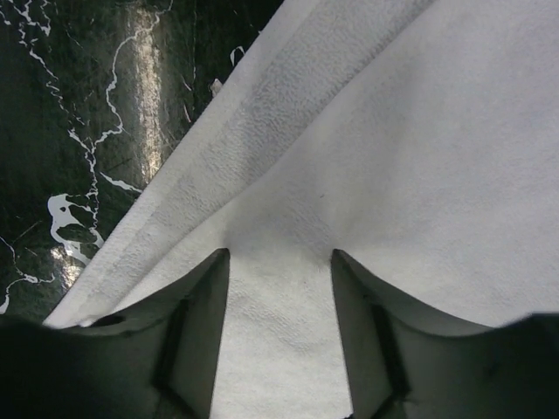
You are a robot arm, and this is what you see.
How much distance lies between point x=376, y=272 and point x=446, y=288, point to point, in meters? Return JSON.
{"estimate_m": 0.039}
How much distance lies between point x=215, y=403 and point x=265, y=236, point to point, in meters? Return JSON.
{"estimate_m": 0.142}
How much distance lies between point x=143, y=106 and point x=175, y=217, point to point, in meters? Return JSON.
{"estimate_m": 0.048}
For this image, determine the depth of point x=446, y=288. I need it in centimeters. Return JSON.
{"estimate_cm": 17.2}
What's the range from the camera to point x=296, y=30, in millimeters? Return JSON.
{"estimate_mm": 111}
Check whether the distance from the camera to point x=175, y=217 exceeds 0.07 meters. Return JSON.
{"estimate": true}
